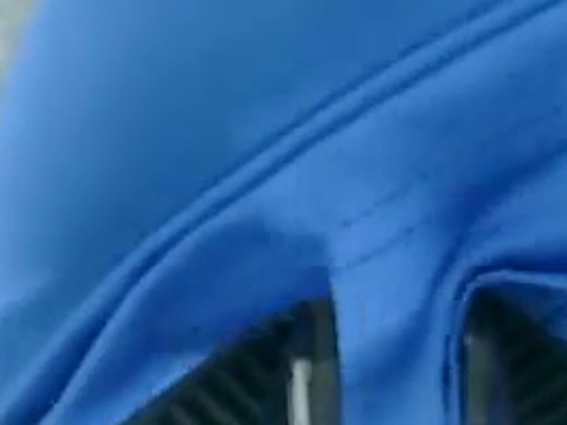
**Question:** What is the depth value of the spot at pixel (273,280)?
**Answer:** The camera is 12.8cm from the spot at pixel (273,280).

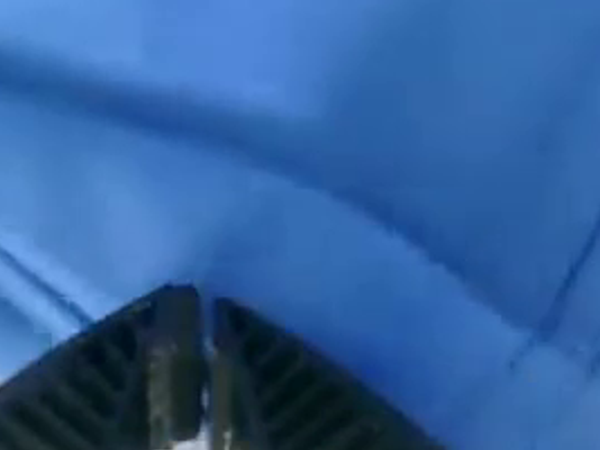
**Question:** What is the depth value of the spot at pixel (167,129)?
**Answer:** The camera is 13.6cm from the spot at pixel (167,129).

